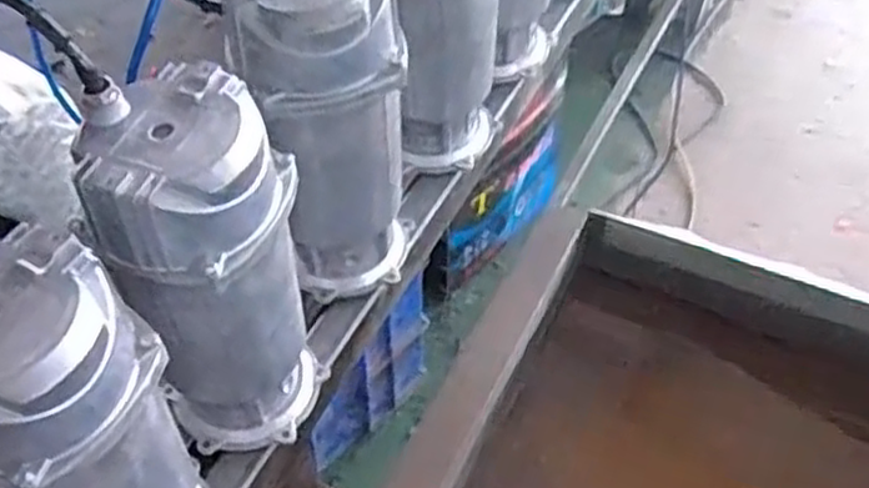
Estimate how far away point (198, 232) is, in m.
0.574
